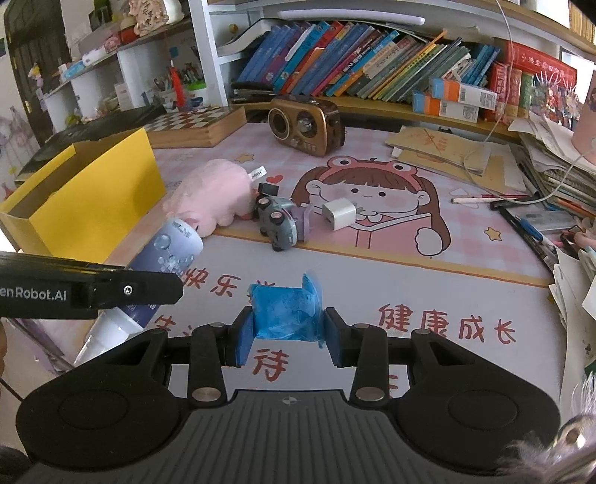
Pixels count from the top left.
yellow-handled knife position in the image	not in frame
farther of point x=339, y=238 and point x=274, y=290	point x=339, y=238
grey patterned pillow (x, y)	grey patterned pillow not found
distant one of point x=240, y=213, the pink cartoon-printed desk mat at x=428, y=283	point x=240, y=213
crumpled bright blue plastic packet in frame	yes
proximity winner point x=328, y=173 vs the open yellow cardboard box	open yellow cardboard box
